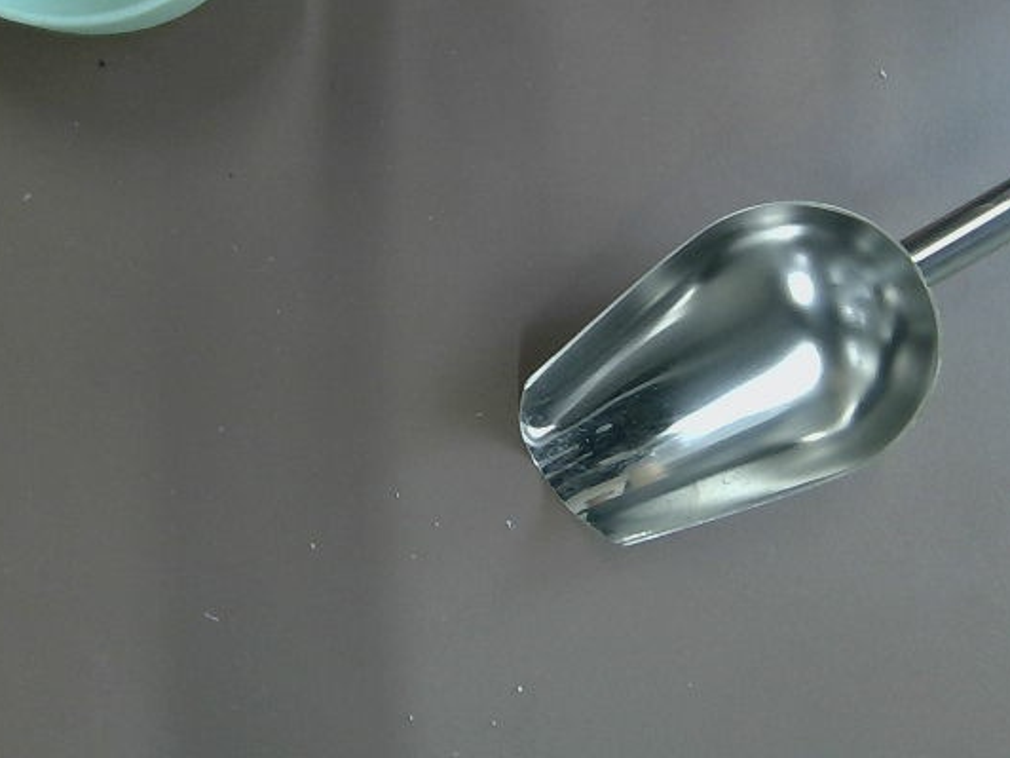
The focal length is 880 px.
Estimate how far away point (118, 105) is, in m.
0.336
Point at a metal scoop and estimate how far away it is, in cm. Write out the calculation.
Location: (766, 360)
Endpoints: (781, 204), (870, 455)
Span in the image = sqrt((870 - 781)**2 + (455 - 204)**2) = 266 px
Physical span ~ 9.1 cm
Depth = focal length * physical span / span in the image = 880 * 9.1 / 266 = 30.1 cm
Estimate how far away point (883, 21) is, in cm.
33.9
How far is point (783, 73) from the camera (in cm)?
33.9
